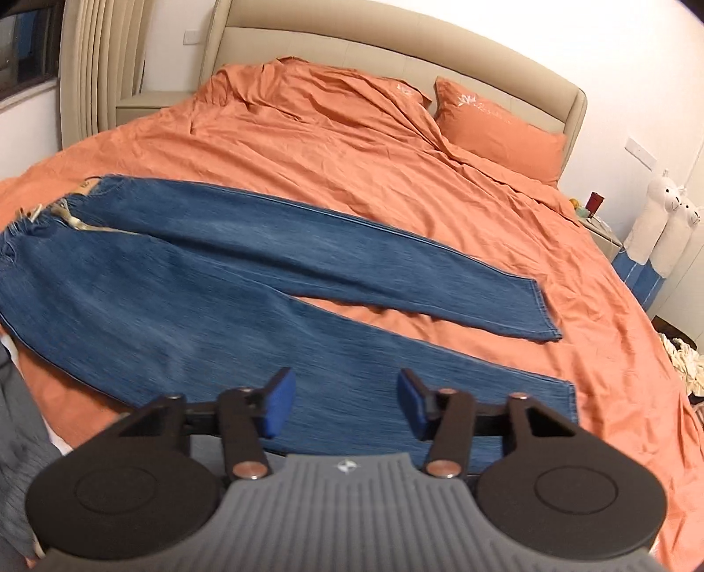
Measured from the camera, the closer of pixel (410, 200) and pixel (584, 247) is pixel (410, 200).
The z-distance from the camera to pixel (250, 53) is 113.5 cm.
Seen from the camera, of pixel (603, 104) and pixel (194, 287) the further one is pixel (603, 104).
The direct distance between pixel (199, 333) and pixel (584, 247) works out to 102.5 cm.
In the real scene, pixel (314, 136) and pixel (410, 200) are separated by 35.9 cm, point to point.
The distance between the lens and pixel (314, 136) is 82.3 cm.
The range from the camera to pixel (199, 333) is 32.7 cm.
